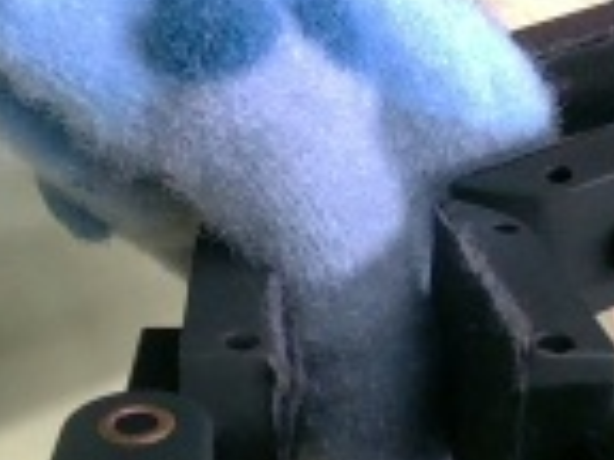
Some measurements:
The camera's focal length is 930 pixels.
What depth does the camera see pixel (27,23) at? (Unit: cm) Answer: Approx. 8.1 centimeters
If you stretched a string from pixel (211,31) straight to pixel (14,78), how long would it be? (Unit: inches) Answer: Approx. 0.7 inches
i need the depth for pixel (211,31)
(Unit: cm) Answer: Approx. 8.6 centimeters
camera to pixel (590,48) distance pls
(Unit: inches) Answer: Approx. 5.5 inches
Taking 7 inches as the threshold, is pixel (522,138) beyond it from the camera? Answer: No
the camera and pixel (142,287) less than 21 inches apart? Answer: Yes
